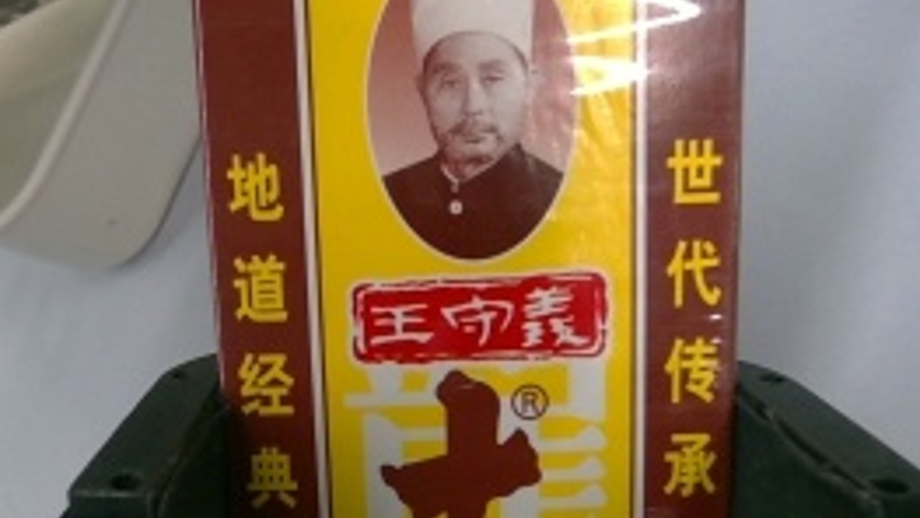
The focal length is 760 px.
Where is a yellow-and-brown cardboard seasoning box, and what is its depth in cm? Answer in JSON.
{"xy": [473, 92], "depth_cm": 7.3}
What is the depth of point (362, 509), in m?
0.080
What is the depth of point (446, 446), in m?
0.078
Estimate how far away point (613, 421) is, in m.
0.078
